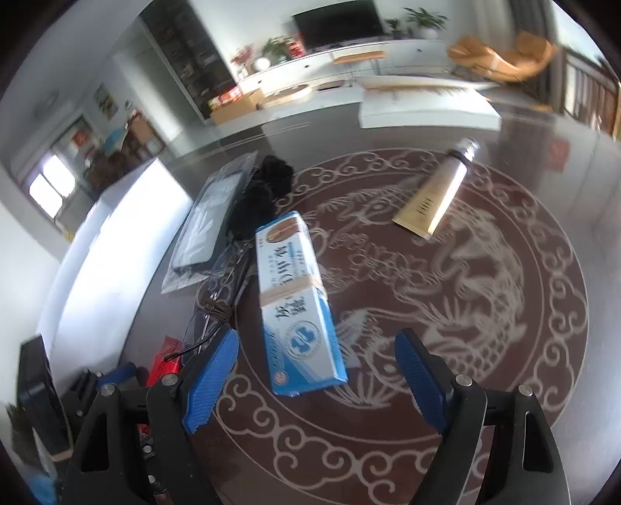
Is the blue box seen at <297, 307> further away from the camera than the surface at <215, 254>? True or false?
false

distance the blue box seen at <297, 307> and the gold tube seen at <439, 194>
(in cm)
18.8

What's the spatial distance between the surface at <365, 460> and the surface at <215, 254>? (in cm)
28.0

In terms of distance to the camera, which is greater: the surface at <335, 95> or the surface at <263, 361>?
surface at <335, 95>

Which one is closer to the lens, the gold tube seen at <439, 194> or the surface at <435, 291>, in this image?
surface at <435, 291>

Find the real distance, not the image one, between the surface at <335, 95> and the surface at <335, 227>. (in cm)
210.2

